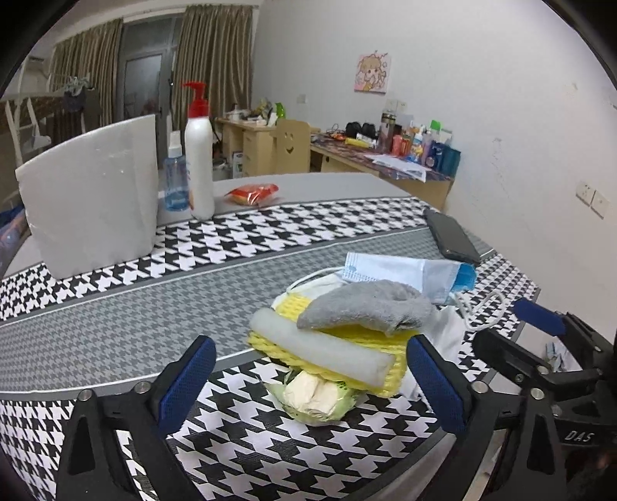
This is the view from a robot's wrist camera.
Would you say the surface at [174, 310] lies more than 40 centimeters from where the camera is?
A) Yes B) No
B
